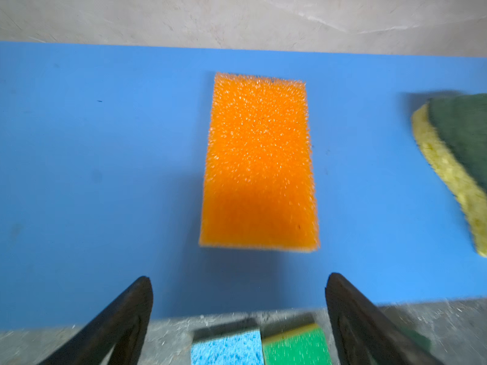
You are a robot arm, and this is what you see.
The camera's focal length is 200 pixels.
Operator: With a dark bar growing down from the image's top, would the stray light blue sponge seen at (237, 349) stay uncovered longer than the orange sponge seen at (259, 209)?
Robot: yes
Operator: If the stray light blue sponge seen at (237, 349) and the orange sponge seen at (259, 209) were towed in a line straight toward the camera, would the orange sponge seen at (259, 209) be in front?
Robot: yes
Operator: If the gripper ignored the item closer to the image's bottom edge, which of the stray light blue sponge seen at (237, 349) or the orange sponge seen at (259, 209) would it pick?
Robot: the orange sponge
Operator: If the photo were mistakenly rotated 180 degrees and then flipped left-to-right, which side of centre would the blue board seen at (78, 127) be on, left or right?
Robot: left
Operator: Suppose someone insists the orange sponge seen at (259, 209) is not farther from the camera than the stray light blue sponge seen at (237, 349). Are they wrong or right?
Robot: right
